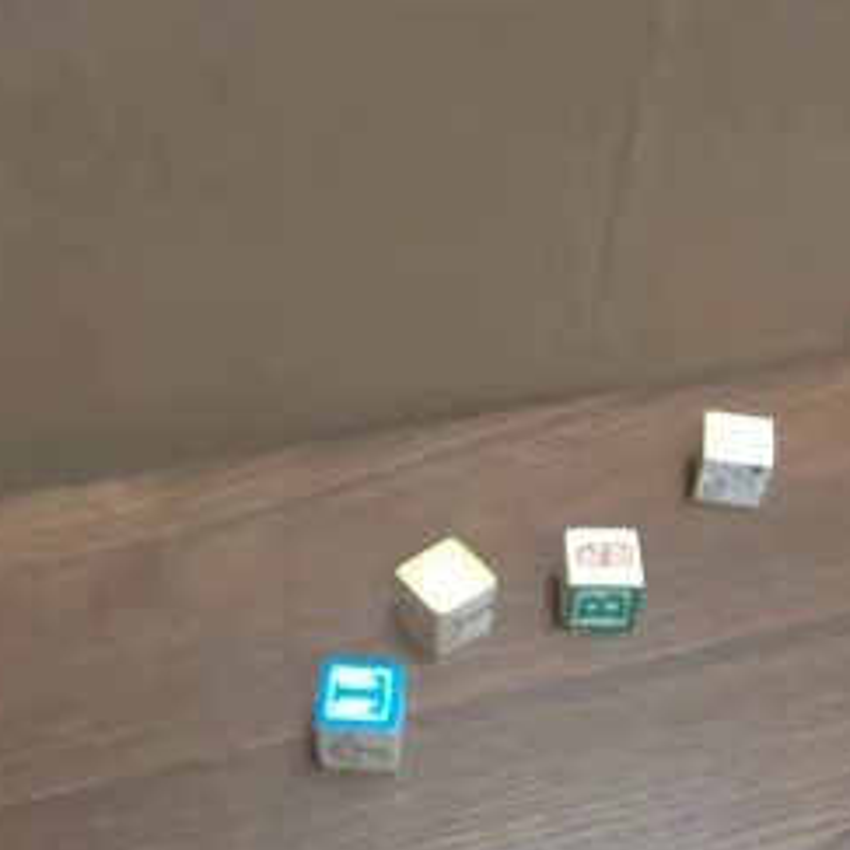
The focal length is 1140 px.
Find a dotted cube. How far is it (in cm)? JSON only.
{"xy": [365, 683], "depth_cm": 42.2}
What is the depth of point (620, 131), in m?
0.480
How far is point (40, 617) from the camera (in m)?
0.482
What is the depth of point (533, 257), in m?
0.519
